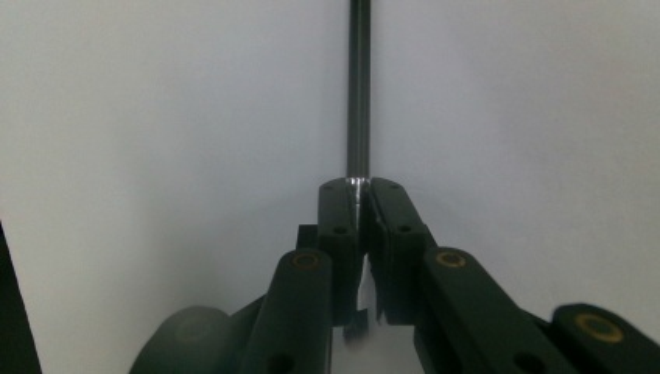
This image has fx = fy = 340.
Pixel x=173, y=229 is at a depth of 4.7 in.
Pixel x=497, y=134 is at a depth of 4.4 in.
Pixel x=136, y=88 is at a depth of 5.0 in.
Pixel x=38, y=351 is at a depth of 4.8 in.
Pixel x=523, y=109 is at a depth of 4.4 in.
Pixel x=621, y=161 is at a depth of 4.2 in.
